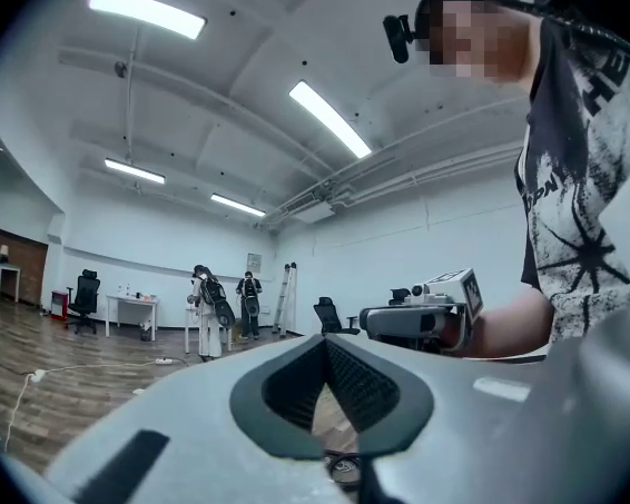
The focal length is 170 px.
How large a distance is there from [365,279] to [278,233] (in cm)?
351.2

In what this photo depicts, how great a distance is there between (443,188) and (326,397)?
3.326 meters

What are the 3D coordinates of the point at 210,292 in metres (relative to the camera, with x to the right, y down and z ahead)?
(-1.599, 0.611, 2.320)

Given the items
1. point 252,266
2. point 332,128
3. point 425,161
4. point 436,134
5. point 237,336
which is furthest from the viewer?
point 252,266

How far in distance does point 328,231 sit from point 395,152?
2172 millimetres

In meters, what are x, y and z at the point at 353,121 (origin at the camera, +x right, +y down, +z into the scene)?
(0.588, -2.050, 2.220)

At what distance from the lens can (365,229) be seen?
3208mm

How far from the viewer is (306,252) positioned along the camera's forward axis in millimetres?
4338

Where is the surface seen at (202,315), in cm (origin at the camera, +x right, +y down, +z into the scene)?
(-175.8, 97.8, 224.6)

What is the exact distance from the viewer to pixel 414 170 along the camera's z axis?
204.7cm

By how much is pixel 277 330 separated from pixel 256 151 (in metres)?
4.313

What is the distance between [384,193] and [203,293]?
3.328 meters

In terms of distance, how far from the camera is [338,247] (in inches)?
142.19

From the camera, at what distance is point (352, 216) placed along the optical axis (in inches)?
138.45

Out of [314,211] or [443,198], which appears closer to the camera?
[443,198]

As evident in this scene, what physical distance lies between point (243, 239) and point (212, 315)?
2.841 metres

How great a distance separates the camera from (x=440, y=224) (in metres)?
2.222

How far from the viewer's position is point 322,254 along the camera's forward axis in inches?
155.18

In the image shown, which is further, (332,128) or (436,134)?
(436,134)

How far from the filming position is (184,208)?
3664 millimetres

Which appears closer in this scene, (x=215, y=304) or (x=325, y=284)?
(x=215, y=304)

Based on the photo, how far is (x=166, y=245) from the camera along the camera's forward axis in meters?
3.294

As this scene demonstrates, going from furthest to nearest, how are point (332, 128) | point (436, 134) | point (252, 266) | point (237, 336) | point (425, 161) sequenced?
point (252, 266), point (237, 336), point (425, 161), point (436, 134), point (332, 128)
